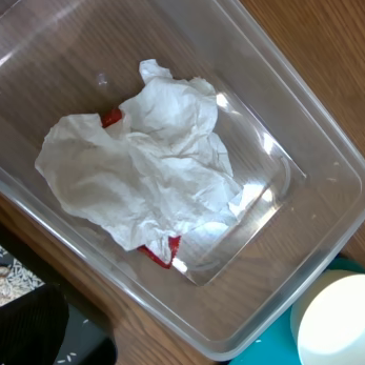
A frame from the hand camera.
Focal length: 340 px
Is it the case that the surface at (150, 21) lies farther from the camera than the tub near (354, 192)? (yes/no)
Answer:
yes
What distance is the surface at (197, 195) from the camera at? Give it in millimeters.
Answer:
roughly 272 millimeters
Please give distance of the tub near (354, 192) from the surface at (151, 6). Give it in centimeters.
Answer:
roughly 23.7 centimeters
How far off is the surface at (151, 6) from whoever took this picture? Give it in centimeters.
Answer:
roughly 30.7 centimeters
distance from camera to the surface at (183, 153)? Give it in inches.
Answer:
roughly 10.9 inches
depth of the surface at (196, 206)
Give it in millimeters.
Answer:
roughly 270 millimeters
